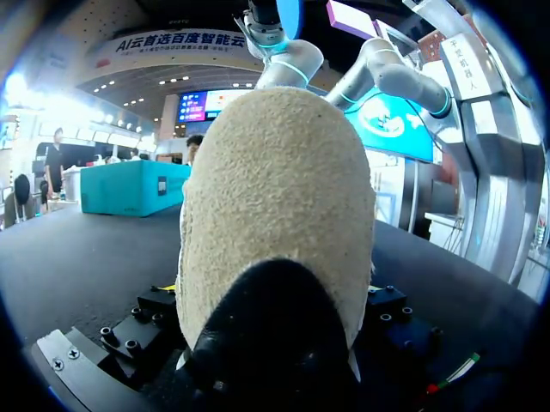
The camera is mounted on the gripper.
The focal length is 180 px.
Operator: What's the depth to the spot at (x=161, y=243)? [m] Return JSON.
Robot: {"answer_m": 0.23}
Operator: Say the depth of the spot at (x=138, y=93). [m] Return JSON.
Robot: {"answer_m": 4.79}
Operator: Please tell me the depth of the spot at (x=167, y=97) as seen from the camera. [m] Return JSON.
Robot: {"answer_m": 5.57}
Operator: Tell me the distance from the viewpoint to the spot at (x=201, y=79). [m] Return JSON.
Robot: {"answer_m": 5.72}
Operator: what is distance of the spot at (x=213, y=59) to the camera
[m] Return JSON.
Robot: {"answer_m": 5.16}
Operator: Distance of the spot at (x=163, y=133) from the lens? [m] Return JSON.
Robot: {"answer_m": 5.87}
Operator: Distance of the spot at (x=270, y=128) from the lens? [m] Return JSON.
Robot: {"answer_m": 0.05}
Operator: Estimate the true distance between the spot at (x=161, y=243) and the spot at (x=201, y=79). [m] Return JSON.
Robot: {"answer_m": 8.30}
